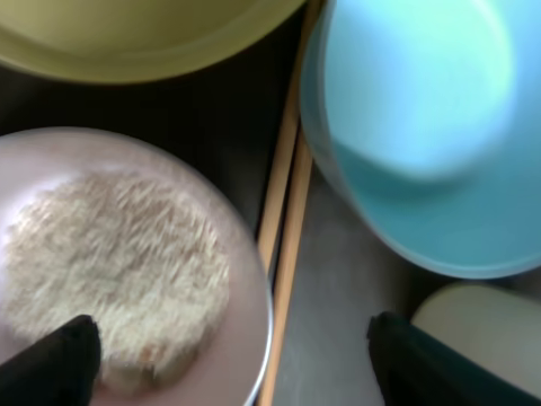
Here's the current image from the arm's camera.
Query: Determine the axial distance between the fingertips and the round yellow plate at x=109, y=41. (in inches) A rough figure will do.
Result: Around 3 inches to go.
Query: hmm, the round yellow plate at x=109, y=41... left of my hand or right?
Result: Left for the round yellow plate at x=109, y=41.
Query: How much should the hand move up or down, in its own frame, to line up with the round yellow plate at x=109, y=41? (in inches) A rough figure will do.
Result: Shift 3 inches up.
